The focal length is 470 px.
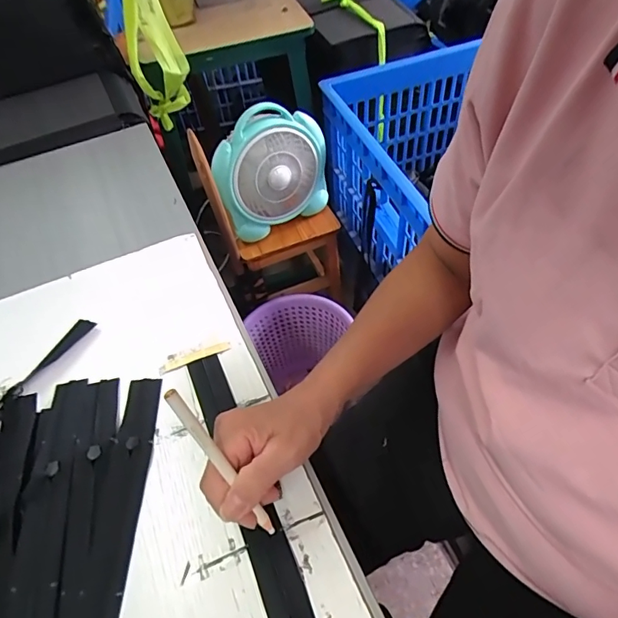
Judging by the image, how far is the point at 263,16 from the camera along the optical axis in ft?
3.077

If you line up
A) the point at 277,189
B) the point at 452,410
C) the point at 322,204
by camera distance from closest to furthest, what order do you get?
1. the point at 452,410
2. the point at 277,189
3. the point at 322,204

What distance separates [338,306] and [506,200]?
800 mm

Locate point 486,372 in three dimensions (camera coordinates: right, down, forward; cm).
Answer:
(12.7, 4.6, 34.2)

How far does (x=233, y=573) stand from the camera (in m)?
0.350

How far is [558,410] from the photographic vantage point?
27.9 centimetres

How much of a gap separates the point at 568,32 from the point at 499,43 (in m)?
0.041

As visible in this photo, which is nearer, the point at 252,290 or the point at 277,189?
the point at 277,189

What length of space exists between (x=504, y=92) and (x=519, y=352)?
151 millimetres

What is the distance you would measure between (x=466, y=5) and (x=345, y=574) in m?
1.474

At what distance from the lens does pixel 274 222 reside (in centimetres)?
97.7

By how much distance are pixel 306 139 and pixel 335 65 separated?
0.801 ft

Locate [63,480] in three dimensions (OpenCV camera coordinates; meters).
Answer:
(-0.199, 0.139, 0.385)

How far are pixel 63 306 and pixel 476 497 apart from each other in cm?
49.0

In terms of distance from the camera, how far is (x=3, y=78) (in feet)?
2.260

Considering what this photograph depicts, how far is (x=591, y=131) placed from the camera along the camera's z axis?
225 millimetres

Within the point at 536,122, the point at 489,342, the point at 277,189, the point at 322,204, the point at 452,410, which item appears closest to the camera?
the point at 536,122

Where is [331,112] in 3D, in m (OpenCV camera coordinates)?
(0.049, -0.434, 1.049)

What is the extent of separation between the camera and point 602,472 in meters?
0.262

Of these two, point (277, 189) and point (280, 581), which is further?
point (277, 189)

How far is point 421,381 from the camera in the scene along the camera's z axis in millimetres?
488

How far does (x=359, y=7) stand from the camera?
1151 millimetres
